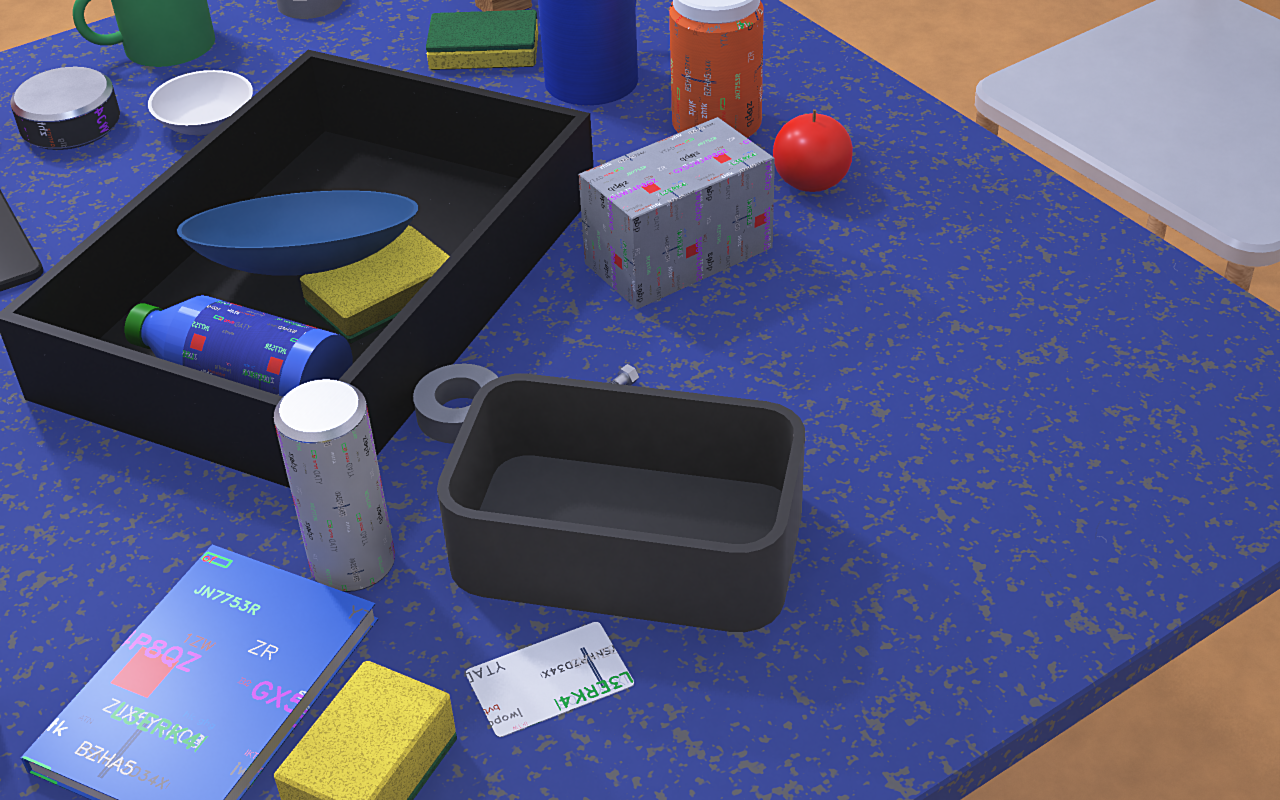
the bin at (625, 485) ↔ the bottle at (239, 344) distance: 27.5 centimetres.
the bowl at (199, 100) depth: 145.8 centimetres.
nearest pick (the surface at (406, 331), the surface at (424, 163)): The surface at (406, 331).
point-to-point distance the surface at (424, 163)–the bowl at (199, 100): 23.1 centimetres.
